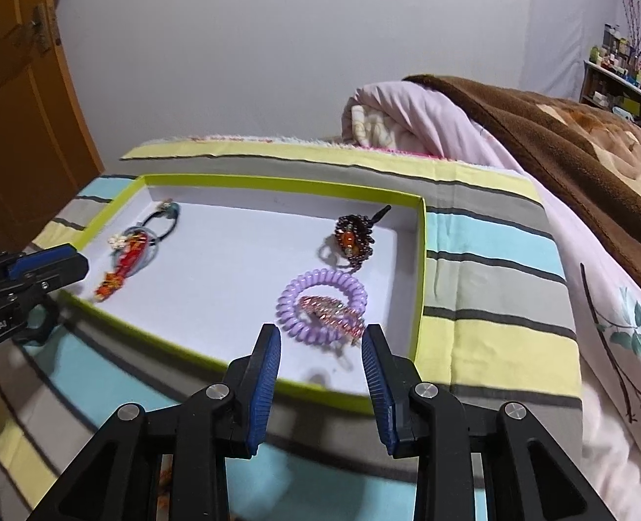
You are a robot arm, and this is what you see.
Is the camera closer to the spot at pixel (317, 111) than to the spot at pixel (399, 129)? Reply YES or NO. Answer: NO
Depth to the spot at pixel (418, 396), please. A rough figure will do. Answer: 3 in from the camera.
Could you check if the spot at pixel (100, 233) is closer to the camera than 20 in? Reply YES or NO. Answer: YES
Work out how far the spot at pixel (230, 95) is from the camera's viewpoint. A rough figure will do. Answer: Roughly 41 in from the viewpoint.
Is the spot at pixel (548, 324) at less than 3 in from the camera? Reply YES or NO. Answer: NO
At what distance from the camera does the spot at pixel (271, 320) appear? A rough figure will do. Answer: It's about 7 in away.
